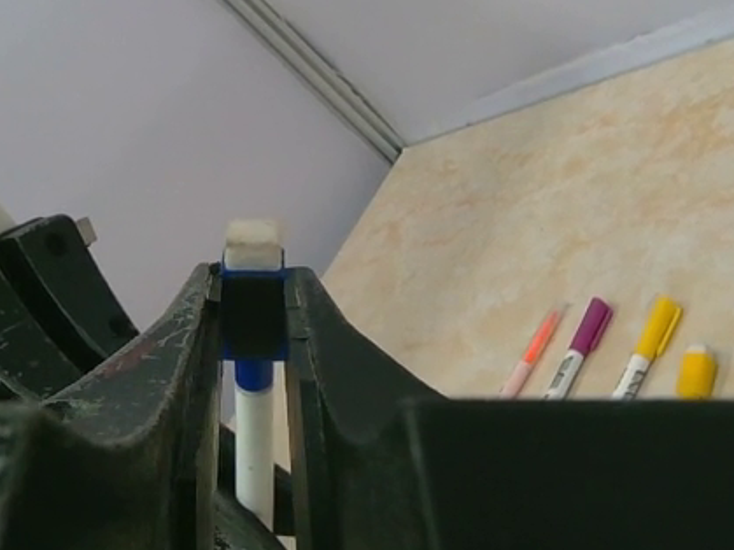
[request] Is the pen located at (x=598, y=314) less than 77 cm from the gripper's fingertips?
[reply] Yes
